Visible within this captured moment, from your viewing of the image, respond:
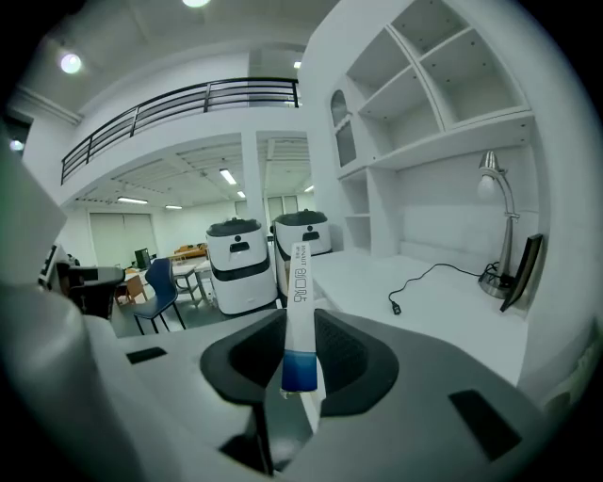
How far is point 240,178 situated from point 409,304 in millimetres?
4458

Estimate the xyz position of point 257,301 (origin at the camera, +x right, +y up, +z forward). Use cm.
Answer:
(-39.3, -57.7, 123.4)

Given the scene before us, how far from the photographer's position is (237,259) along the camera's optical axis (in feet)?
3.749

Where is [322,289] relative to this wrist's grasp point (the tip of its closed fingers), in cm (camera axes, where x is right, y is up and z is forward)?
(9.3, -13.4, 41.0)

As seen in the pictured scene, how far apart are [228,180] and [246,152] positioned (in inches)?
76.96

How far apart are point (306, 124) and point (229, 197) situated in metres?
3.478

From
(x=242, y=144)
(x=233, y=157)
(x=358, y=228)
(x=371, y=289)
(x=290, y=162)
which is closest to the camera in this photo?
(x=371, y=289)

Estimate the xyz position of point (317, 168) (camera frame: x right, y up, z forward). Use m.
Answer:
(0.236, 0.943, 1.738)

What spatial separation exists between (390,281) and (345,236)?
0.525 meters

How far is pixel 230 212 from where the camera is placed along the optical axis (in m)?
4.353

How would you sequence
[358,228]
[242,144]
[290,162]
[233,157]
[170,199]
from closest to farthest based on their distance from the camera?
[358,228] < [242,144] < [233,157] < [290,162] < [170,199]

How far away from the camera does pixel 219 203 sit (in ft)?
13.886

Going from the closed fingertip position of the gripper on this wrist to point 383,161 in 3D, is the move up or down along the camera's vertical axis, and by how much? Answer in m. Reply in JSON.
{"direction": "up", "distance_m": 0.415}

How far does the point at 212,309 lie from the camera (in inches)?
62.66

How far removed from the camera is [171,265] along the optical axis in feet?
3.819

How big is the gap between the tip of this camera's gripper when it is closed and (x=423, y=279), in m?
0.603

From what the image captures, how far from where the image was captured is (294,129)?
1.802 m

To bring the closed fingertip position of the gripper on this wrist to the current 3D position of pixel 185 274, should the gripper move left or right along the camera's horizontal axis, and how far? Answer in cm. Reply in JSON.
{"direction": "left", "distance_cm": 168.1}

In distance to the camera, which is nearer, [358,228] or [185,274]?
[358,228]

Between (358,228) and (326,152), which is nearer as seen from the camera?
(358,228)

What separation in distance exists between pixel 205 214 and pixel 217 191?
85.9cm

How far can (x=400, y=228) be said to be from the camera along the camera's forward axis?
0.736 meters

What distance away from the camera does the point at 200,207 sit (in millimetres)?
4110

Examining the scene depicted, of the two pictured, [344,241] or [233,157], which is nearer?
[344,241]

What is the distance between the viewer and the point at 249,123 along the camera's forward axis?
1.626 meters

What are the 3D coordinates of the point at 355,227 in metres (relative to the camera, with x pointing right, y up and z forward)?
(0.386, 0.087, 0.945)

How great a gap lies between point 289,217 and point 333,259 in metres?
0.641
